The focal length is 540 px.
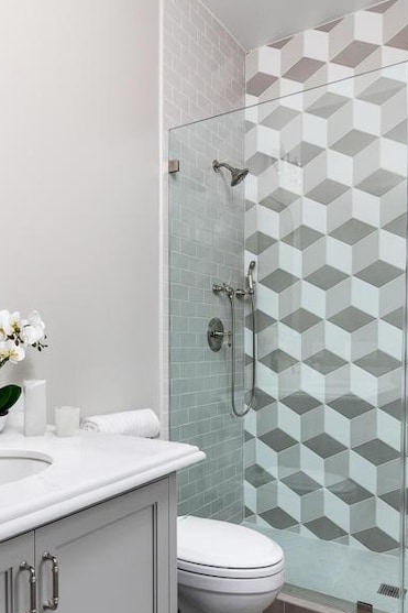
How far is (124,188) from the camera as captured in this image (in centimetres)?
211

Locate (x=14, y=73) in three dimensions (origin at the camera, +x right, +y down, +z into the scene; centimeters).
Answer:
(-55, -67, 162)

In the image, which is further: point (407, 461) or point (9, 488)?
point (407, 461)

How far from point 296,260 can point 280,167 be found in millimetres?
424

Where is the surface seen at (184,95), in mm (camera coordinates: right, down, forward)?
(-98, -914, 2518)

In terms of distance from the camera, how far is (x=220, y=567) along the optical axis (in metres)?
1.52

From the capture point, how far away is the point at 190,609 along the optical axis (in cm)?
163

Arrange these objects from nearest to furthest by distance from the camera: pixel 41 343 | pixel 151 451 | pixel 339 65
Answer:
1. pixel 151 451
2. pixel 41 343
3. pixel 339 65

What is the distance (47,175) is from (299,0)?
1677mm

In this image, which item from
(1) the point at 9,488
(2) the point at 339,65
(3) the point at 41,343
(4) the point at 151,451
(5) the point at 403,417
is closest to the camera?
(1) the point at 9,488

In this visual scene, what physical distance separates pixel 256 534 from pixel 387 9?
243 cm

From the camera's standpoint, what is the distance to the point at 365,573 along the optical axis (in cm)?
218

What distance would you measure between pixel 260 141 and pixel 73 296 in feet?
4.23

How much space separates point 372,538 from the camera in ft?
7.76

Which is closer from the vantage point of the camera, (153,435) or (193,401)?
(153,435)

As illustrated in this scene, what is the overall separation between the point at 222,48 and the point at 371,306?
1.48 meters

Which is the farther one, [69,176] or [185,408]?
[185,408]

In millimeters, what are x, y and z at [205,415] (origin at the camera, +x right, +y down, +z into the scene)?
(3, 509, 2447)

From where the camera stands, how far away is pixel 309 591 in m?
2.09

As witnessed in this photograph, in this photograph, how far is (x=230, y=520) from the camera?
8.26 ft

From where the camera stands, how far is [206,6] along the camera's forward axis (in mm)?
2716

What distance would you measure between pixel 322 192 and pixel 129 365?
122cm

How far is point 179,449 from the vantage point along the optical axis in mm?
1244
